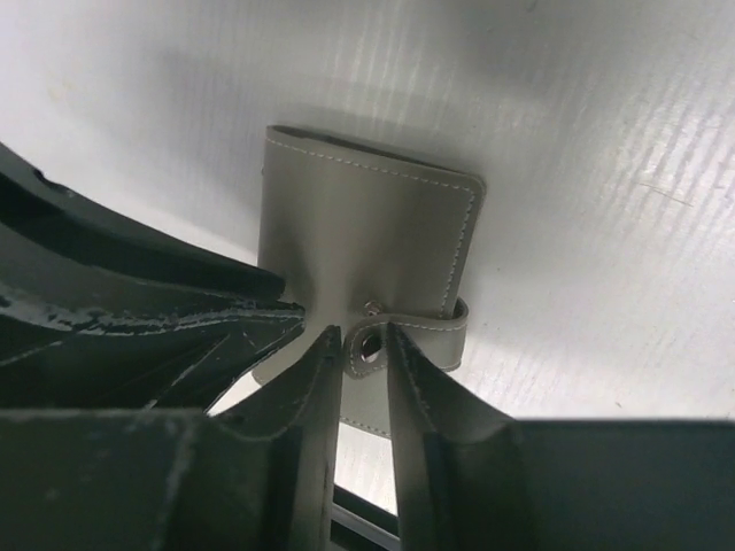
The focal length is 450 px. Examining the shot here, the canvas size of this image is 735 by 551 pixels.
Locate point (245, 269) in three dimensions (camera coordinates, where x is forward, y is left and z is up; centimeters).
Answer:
(14.9, 4.3, 0.3)

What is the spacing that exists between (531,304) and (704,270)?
5.0 cm

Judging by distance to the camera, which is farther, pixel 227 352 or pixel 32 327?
pixel 227 352

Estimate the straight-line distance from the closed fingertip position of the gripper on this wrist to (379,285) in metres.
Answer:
0.016

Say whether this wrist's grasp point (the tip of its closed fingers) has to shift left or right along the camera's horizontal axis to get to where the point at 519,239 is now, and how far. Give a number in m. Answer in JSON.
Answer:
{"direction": "right", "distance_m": 0.049}

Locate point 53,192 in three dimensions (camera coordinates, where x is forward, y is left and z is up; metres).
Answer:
(0.103, 0.075, 0.020)

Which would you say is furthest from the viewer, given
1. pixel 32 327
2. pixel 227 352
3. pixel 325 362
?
pixel 227 352

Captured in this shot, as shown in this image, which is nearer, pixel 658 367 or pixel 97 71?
pixel 658 367

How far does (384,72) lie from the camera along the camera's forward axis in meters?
0.143

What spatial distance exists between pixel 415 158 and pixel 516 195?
3.5 cm

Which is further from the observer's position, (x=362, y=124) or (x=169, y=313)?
(x=362, y=124)

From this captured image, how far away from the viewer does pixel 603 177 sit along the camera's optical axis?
132 millimetres

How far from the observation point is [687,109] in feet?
0.392

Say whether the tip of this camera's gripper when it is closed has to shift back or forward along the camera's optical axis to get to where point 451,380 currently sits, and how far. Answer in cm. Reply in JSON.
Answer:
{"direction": "back", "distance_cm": 5.4}

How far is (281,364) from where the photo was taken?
105 millimetres

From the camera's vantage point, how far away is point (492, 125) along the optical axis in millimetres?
137

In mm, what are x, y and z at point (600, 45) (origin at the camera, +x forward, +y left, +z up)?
(121, -61, 63)

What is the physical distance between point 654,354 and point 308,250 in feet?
0.395

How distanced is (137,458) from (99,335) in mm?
80

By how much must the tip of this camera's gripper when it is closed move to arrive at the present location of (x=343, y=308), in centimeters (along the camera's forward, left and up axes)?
(1.3, 0.9, 0.6)

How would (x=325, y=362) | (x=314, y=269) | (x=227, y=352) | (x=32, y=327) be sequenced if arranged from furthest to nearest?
(x=314, y=269) > (x=227, y=352) > (x=325, y=362) > (x=32, y=327)

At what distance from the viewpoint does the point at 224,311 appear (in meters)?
0.129

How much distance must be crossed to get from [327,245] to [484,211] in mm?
54

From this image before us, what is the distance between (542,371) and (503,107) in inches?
3.58

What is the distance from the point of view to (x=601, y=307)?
0.145 m

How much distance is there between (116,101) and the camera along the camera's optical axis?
7.15 inches

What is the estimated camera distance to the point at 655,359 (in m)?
0.145
